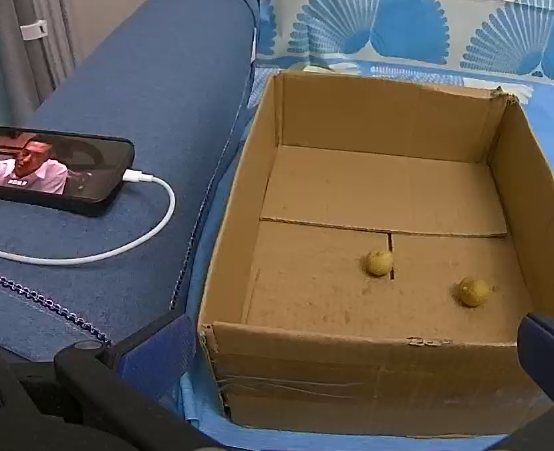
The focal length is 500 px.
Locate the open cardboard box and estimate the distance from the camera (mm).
547,210, 399 mm
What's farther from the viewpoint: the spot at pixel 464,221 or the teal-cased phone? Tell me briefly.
I can't find the teal-cased phone in this picture.
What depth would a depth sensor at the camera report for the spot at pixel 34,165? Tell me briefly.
355 mm or so.
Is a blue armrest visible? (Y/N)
Y
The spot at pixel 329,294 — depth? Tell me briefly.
It's about 441 mm away.
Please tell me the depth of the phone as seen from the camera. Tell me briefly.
350 mm.
